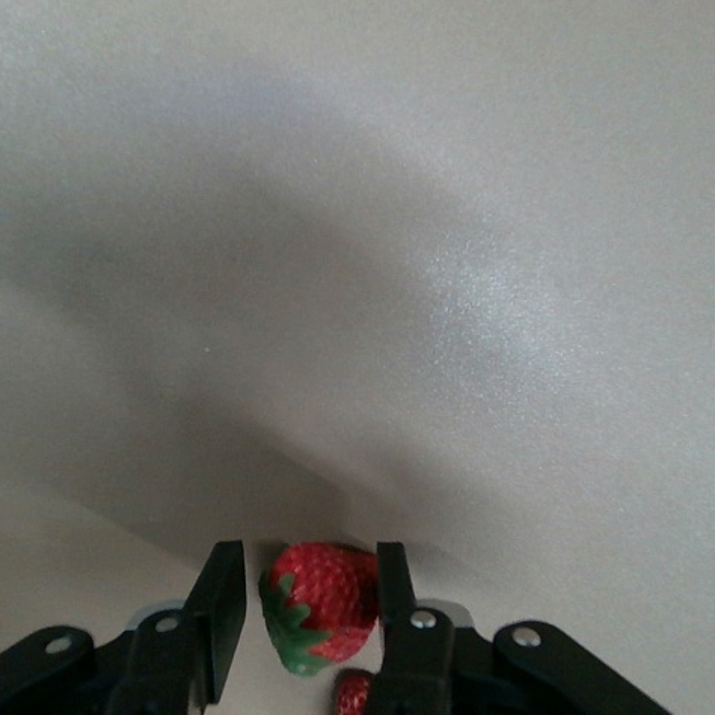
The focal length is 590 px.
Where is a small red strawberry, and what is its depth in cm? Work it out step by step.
Location: (323, 599)
Edge pixels: (316, 541), (322, 668)
Span in pixels = sqrt((322 - 316)**2 + (668 - 541)**2) = 127 px
True span ~ 3.1 cm
Distance from the camera = focal length * true span / span in pixels = 590 * 3.1 / 127 = 14.4 cm
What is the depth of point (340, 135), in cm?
14.6
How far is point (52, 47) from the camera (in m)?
0.142
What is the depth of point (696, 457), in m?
0.162
